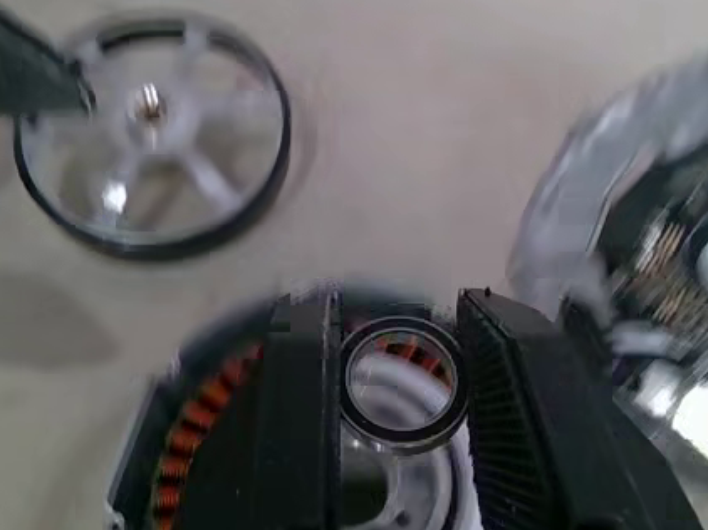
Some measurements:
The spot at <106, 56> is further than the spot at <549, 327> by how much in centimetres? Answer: 11.3cm
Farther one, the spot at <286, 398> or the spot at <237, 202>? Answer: The spot at <237, 202>
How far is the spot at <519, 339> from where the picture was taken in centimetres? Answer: 7.6cm
